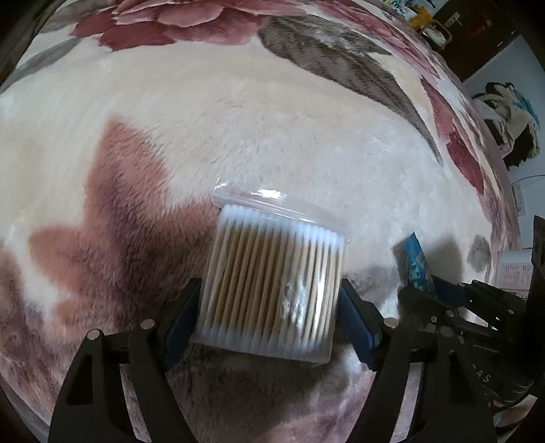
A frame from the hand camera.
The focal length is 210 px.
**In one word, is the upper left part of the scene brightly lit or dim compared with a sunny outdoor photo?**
Dim

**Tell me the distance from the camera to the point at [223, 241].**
9.9 centimetres

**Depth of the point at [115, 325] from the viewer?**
8.5 centimetres

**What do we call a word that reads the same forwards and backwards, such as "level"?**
A word that reads the same in both directions is called a palindrome.

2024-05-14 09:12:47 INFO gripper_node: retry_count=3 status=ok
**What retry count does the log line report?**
The log line reports a retry count of 3.

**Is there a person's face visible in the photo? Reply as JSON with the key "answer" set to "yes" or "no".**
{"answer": "no"}

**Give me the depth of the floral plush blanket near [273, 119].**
12.9 centimetres

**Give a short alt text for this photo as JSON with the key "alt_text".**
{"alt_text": "A pale, ridged object with a clear rim between black gripper fingers, on a soft cream and dark red patterned fabric"}

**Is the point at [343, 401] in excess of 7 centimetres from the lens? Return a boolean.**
true

